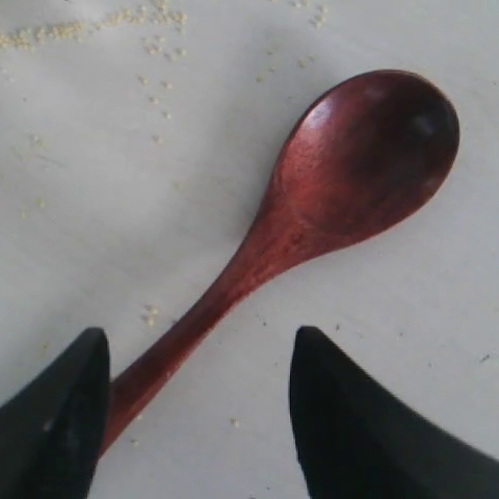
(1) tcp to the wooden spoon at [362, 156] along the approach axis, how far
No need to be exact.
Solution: Approx. 2 inches
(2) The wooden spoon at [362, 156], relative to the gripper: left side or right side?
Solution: Right
